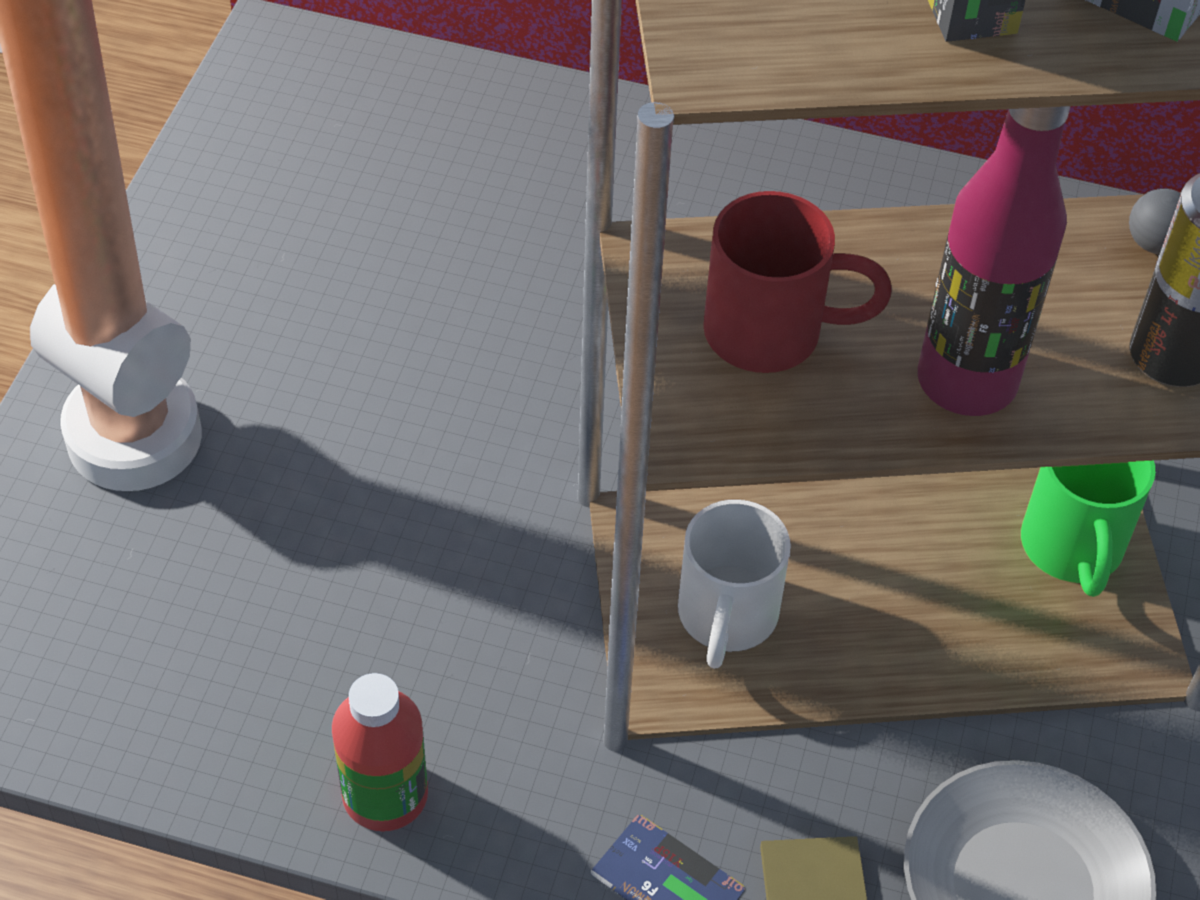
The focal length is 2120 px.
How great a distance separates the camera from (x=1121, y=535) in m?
1.459

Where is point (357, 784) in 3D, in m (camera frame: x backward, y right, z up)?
(-1.331, -0.153, -0.210)

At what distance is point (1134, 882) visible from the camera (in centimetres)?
134.8

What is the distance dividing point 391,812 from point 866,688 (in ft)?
1.096

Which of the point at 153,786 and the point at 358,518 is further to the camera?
the point at 358,518

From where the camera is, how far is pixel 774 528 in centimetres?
143.2

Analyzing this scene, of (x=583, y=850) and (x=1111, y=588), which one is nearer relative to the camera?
(x=583, y=850)

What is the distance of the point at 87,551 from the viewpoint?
1.501m

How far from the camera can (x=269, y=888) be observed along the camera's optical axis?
2.213 meters

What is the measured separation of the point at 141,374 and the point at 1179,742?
2.456 ft

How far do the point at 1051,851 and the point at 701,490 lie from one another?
1.176 feet

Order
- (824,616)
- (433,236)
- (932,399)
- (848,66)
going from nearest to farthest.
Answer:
(848,66) < (932,399) < (824,616) < (433,236)

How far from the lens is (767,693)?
143.7 cm

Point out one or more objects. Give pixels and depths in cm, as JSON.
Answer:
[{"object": "card", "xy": [661, 868], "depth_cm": 136.4}]

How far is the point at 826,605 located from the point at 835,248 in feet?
0.973

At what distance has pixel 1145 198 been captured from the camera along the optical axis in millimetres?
1283

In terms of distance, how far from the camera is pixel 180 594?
4.860 ft

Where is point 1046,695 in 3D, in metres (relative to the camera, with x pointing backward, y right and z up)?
(-1.442, 0.304, -0.167)
